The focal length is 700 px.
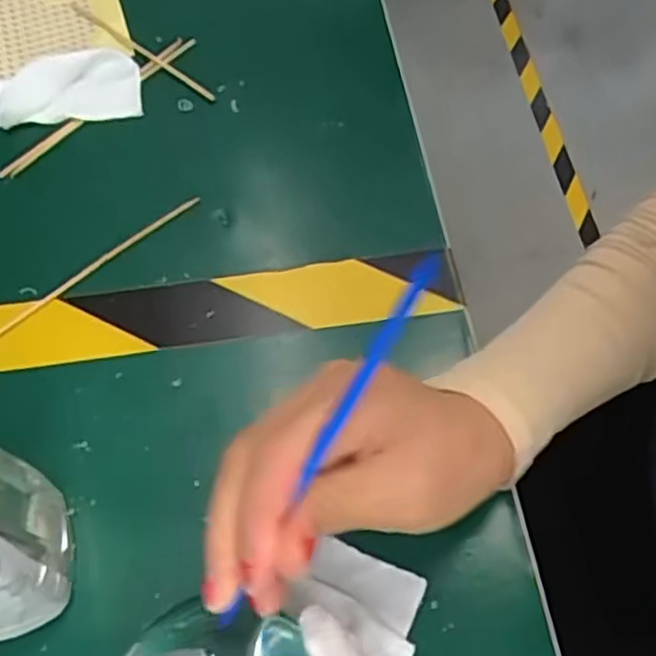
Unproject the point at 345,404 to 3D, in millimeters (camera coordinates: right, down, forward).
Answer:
(5, 23, 209)

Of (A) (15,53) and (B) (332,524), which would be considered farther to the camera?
(A) (15,53)

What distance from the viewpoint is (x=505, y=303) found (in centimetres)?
136.6

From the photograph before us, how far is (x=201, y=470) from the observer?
322mm

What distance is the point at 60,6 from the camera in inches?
19.83

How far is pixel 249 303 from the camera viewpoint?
365mm

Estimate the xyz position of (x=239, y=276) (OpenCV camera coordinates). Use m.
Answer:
(-0.047, -0.027, 0.373)

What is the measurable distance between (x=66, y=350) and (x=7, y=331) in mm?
34

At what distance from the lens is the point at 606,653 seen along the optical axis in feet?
1.49

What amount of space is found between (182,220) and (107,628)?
21.0cm

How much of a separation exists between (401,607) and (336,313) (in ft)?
0.55

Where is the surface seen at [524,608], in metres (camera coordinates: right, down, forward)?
(0.082, 0.117, 0.293)

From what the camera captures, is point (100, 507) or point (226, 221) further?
point (226, 221)

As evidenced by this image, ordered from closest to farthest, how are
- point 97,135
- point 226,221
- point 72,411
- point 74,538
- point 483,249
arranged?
1. point 74,538
2. point 72,411
3. point 226,221
4. point 97,135
5. point 483,249

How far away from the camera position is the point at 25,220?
0.44m

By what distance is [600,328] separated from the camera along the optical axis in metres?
0.30

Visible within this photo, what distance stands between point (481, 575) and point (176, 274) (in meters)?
0.21

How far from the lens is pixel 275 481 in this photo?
0.21 metres

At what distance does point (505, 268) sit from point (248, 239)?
1.04 meters

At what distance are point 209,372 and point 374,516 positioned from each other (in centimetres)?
14.6

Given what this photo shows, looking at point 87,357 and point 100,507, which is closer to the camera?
point 100,507

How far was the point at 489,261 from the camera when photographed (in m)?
1.36

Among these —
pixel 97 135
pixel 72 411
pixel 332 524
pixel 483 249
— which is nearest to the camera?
pixel 332 524
